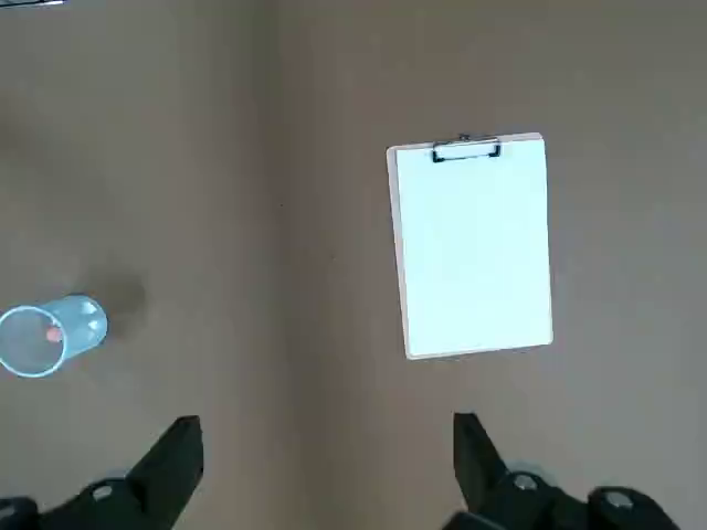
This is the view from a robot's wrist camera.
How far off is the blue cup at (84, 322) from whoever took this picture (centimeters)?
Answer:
56.5
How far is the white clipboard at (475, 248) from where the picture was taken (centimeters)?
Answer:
60.9
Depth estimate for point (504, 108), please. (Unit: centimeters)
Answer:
59.1
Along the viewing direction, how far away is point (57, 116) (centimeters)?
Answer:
58.0
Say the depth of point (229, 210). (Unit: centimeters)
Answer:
60.0
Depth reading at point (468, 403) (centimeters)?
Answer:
63.9
